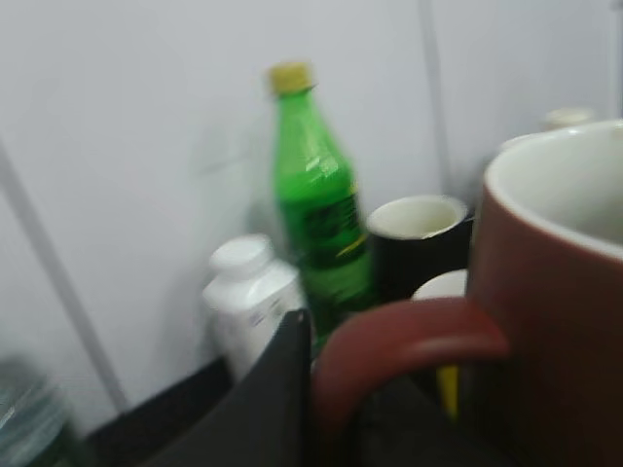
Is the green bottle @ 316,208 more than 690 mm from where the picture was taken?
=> Nope
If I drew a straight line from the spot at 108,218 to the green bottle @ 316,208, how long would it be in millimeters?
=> Roughly 146 mm
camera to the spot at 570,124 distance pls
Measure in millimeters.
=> Roughly 355 mm
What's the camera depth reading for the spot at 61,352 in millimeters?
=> Roughly 338 mm
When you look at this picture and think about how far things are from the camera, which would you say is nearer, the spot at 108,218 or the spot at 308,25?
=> The spot at 108,218
